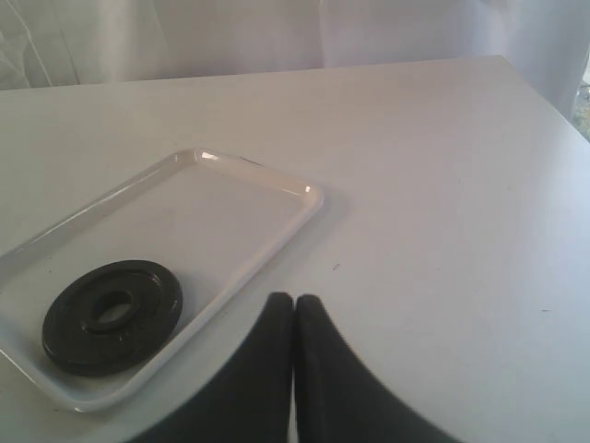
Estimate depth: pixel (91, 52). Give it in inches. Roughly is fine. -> It's 29 in away.
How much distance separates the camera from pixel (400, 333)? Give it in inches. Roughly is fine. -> 12 in, roughly.
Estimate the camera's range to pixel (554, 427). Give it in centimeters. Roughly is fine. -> It's 25 cm away.
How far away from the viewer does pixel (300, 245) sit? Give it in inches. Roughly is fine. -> Its depth is about 16 in.
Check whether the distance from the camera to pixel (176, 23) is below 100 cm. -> Yes
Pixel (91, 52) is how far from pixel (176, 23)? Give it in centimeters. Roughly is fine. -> Roughly 16 cm.
